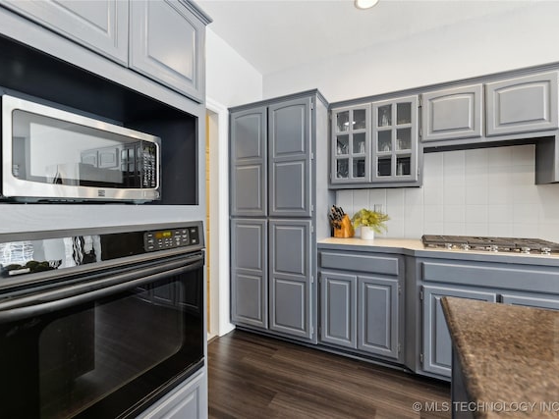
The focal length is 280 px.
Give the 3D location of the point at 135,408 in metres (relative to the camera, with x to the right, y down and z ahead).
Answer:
(-0.48, 0.66, 0.92)

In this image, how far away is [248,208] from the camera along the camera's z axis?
102 inches

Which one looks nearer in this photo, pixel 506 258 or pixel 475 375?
pixel 475 375

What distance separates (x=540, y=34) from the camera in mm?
2206

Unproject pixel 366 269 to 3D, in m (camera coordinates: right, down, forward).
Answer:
(0.67, 0.46, 2.16)

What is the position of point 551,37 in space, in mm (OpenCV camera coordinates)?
(2098, -1326, 2181)

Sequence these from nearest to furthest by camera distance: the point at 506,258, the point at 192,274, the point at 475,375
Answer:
the point at 475,375 < the point at 192,274 < the point at 506,258

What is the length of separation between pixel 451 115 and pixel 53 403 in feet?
8.79

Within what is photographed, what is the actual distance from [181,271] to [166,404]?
0.49 metres

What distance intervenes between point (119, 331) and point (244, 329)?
2.00m

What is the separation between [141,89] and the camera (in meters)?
1.01

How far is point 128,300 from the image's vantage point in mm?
923

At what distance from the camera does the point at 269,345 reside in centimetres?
246

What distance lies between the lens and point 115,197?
990mm

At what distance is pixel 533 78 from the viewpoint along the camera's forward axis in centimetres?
192

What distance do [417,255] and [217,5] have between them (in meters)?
2.38

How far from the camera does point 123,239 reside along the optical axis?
90 cm

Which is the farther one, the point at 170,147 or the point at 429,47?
the point at 429,47

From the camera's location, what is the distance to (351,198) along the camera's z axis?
2.80 meters

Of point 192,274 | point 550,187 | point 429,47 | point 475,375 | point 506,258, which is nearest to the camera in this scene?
point 475,375

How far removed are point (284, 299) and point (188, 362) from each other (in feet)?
4.53

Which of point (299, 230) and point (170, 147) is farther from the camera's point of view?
point (299, 230)

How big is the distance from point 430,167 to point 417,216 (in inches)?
17.8
